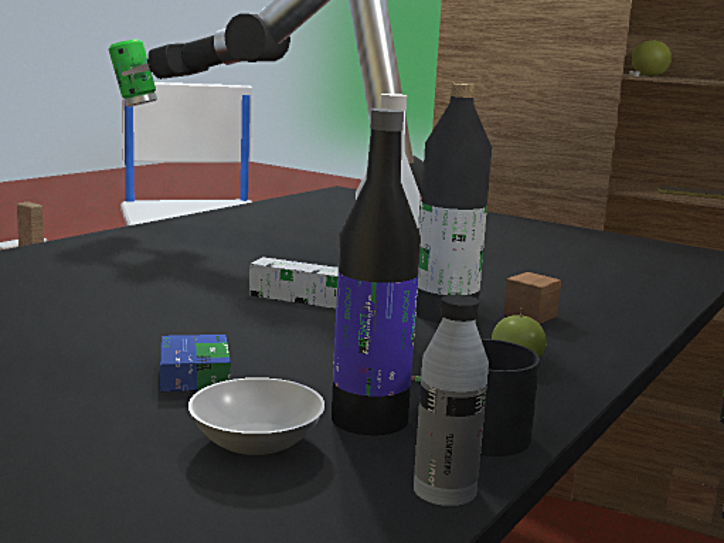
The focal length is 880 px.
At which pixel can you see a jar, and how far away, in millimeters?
(132,82), 1599 millimeters

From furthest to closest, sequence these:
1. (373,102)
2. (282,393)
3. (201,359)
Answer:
(373,102)
(201,359)
(282,393)

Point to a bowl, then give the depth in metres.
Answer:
[257, 414], 0.844 metres

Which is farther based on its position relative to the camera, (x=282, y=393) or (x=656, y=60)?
(x=656, y=60)

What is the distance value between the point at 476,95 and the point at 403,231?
1.239 meters

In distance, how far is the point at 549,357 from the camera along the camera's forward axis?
105.7cm

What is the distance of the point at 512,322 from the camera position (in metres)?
1.005

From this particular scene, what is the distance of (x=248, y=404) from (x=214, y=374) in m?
0.081

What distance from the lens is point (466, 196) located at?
1.119 metres

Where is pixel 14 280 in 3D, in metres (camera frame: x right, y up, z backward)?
(-0.491, -0.012, -1.259)

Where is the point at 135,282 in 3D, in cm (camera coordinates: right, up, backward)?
(-32.6, -1.6, -127.5)

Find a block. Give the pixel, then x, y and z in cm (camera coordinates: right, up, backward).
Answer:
(533, 297), at (23.0, -3.4, -117.2)

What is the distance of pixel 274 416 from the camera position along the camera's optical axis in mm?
843

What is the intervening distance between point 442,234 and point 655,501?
126.6 cm

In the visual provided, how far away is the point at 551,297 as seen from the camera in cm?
119.0

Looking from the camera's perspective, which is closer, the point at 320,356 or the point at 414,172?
the point at 320,356

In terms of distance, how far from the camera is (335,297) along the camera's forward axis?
119.9cm

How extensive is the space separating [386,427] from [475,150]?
0.424 metres

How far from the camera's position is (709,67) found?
6.328 feet

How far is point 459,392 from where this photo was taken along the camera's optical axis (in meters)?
0.688

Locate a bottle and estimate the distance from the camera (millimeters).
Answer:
[454, 204], 1121 millimeters
